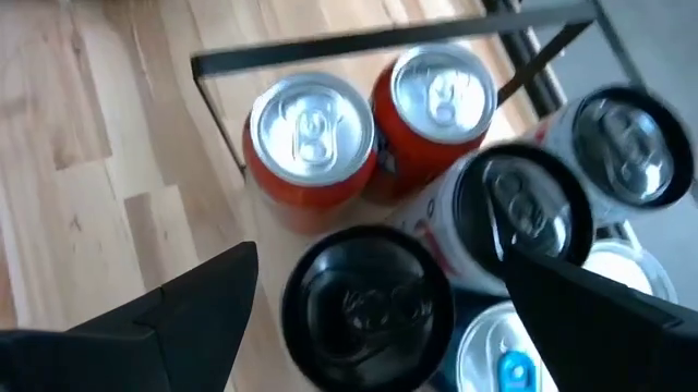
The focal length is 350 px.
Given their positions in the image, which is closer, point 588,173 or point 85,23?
point 588,173

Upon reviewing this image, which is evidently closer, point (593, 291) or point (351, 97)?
point (593, 291)

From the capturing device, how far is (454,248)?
0.418 ft

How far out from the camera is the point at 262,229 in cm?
30.4

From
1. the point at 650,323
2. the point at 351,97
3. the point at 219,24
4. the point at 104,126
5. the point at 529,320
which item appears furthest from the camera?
the point at 219,24

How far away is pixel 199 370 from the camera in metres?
0.072

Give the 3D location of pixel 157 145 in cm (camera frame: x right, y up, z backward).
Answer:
(-17.4, 4.4, -30.8)

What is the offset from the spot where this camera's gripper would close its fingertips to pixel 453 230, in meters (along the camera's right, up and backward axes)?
(0.024, 0.006, -0.016)

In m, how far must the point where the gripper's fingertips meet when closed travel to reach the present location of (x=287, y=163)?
0.067

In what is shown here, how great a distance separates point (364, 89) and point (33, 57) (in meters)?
0.299

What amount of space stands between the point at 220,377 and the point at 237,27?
0.348 metres

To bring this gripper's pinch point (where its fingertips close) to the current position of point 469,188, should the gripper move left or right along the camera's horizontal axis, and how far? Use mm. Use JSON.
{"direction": "right", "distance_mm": 30}

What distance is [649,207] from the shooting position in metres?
0.135

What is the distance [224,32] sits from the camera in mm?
344

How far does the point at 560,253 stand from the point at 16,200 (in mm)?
379

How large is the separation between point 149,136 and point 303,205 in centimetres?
22.3

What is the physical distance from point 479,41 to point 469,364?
361 millimetres

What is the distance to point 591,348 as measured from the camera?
0.072m

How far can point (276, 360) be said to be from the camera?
281 mm

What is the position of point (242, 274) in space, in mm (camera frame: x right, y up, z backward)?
(-29, -21, -91)

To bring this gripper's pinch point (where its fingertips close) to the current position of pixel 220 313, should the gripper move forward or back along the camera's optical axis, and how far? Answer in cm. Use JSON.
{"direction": "back", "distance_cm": 2.9}

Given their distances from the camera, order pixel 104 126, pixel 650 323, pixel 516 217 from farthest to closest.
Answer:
pixel 104 126 > pixel 516 217 > pixel 650 323

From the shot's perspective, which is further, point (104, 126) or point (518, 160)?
point (104, 126)

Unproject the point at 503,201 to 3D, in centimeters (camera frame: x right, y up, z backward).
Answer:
(5.3, -0.2, -12.6)

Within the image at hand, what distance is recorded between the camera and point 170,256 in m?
0.288

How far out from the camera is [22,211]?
279 millimetres

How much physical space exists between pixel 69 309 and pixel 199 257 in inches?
3.93
